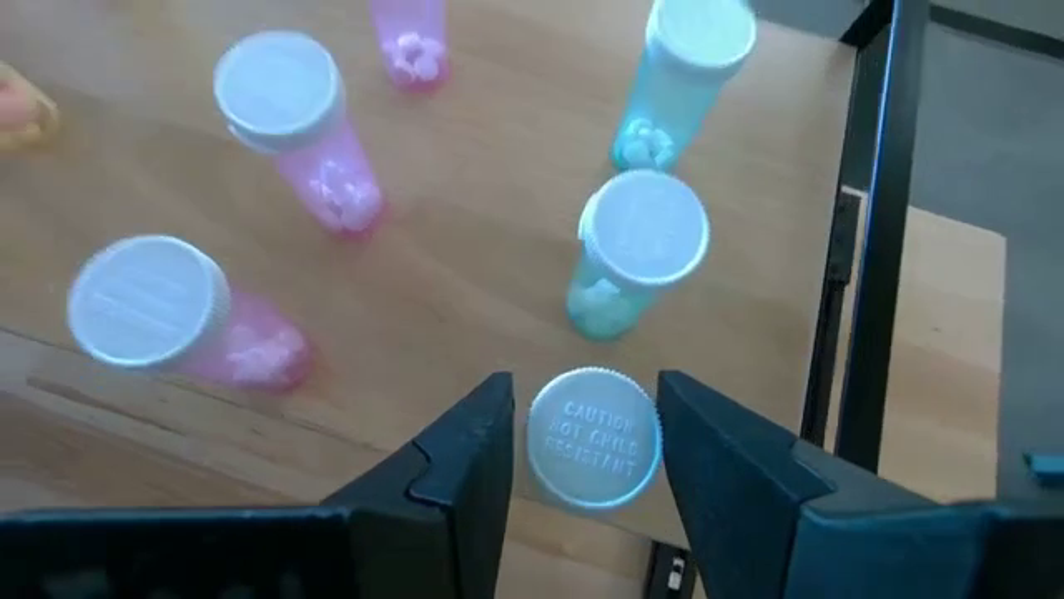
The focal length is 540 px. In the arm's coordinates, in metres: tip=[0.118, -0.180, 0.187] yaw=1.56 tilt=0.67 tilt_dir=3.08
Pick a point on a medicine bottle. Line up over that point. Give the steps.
Medicine bottle: at (592, 436)
Going straight down, the gripper lands at: (595, 391)
Error right in the picture ≈ -0.001 m
Error up in the picture ≈ -0.009 m
Picture right, in the arm's axes = (cos(yaw), sin(yaw)) = (cos(1.56), sin(1.56)) = (0.011, 1.000)
Picture up, in the arm's axes = (-sin(yaw), cos(yaw)) = (-1.000, 0.011)
Move = error right · picture right + error up · picture up = -0.001 · (0.011, 1.000) + (-0.009) · (-1.000, 0.011) = (0.009, -0.001) m
Target = tip + move = (0.118, -0.180) + (0.009, -0.001) = (0.127, -0.181) m
Distance to move = √(0.009² + (-0.001)²) = 0.009 m
Lined up before the move (within 0.02 m)? 0.009 < 0.02, so yes
